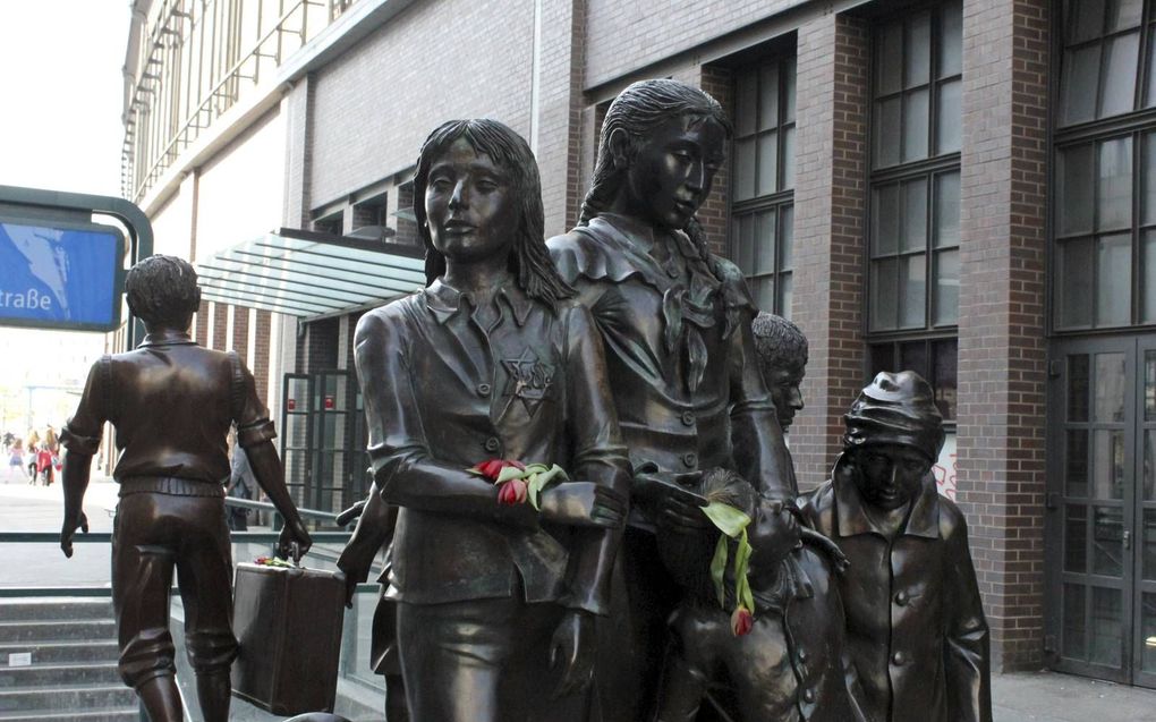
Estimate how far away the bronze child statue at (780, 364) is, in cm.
460.5
